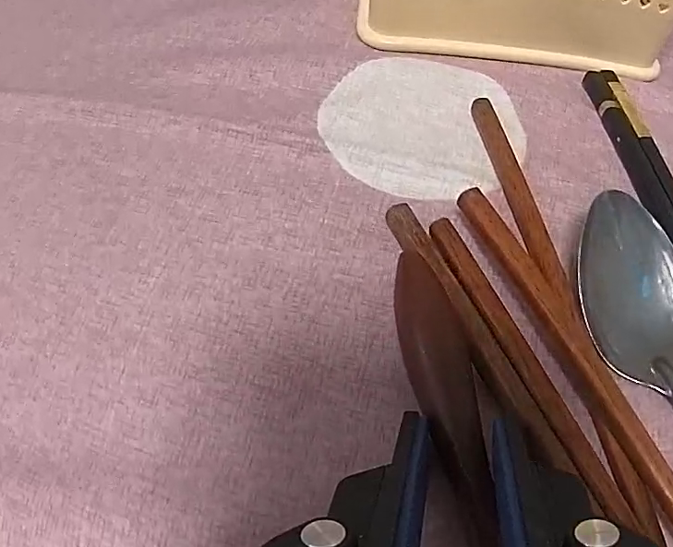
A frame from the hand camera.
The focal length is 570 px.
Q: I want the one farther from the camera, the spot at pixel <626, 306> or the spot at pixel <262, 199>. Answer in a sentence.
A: From the camera's viewpoint, the farther of the spot at pixel <626, 306> and the spot at pixel <262, 199> is the spot at pixel <262, 199>.
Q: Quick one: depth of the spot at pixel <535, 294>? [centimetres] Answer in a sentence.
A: The spot at pixel <535, 294> lies at roughly 13.9 cm from the camera.
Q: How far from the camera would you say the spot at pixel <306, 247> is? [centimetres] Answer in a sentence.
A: The camera sees the spot at pixel <306, 247> at a depth of 15.8 cm.
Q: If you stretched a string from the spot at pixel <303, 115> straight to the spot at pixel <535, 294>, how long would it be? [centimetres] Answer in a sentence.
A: The real-world distance between the spot at pixel <303, 115> and the spot at pixel <535, 294> is approximately 9.9 cm.
